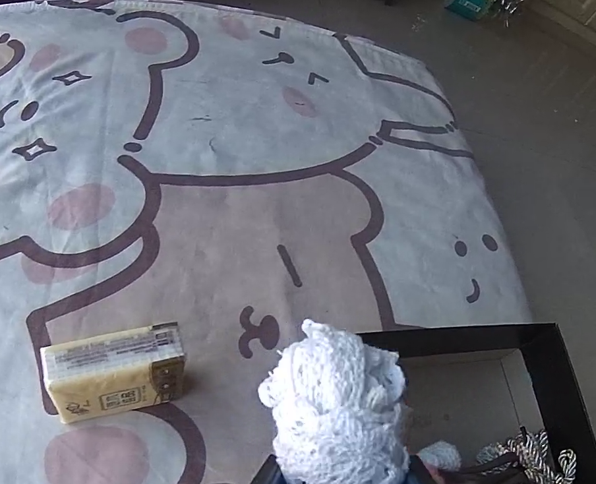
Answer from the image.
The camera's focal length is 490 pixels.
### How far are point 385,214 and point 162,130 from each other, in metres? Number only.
0.204

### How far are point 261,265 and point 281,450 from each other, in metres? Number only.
0.229

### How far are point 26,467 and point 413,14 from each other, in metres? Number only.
1.262

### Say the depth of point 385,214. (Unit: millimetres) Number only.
421

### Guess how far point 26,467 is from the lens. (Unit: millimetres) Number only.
226

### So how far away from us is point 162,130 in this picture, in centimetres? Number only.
40.2

